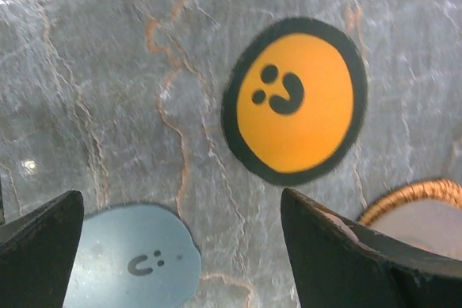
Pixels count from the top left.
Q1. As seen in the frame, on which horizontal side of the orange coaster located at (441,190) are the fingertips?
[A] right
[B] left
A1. B

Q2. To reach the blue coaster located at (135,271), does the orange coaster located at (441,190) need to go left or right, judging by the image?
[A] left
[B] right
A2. A

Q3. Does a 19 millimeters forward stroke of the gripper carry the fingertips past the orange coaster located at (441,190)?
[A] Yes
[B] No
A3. B

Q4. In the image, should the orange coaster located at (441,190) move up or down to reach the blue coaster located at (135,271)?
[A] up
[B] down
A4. B

